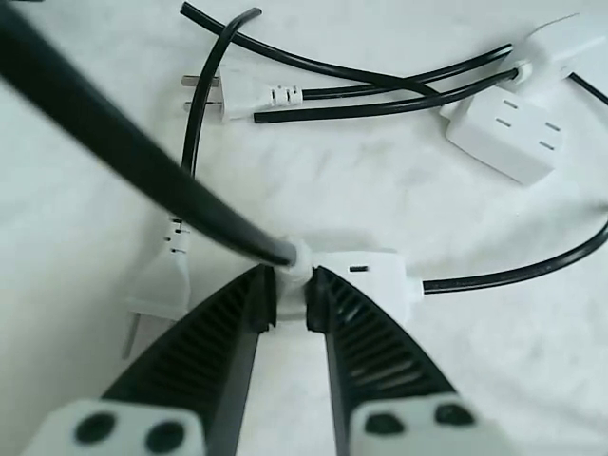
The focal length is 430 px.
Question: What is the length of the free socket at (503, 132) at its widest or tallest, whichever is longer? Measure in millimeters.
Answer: ~49 mm

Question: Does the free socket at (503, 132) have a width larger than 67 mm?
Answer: No

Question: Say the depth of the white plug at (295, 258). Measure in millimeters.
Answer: ~124 mm

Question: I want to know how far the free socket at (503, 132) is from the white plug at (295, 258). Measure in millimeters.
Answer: ~127 mm

